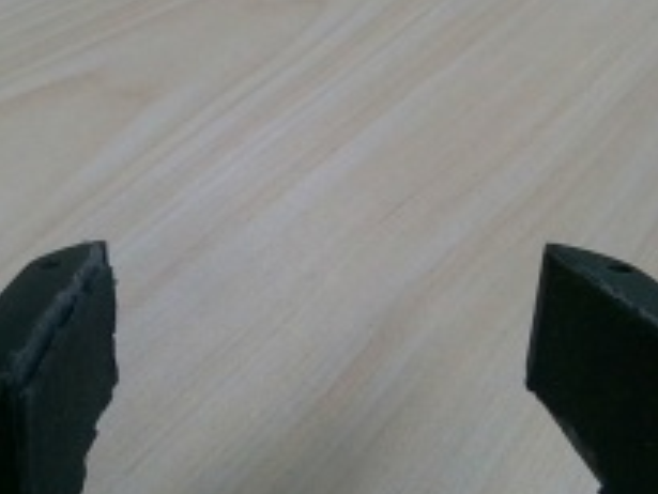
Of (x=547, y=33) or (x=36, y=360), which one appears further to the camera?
(x=547, y=33)

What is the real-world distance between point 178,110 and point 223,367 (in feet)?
0.271

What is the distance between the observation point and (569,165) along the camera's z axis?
0.738 feet

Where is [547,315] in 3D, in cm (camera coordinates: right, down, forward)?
(3.2, 1.0, 10.7)

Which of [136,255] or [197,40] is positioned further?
[197,40]

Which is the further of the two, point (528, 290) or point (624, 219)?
point (624, 219)

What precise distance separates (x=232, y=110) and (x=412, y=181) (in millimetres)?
57

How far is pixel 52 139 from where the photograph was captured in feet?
0.604

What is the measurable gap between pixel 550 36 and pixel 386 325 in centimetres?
14.8

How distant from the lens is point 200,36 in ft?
0.728

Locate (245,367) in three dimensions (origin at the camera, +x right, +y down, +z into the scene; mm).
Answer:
(-20, 28, 159)

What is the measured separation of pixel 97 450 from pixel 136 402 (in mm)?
13

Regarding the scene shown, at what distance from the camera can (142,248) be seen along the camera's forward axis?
171 millimetres

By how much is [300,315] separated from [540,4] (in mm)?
176

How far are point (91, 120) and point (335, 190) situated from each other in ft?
0.235

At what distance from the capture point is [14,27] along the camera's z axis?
0.205m

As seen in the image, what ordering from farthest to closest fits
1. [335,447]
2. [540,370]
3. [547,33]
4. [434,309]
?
[547,33], [434,309], [335,447], [540,370]

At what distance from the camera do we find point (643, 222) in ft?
0.714

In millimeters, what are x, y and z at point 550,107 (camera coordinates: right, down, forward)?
(73, -47, 240)

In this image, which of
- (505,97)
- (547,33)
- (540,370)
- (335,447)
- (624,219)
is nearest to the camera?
(540,370)

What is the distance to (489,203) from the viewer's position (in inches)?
8.18

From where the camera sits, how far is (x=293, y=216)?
188mm

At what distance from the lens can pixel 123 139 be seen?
190 mm
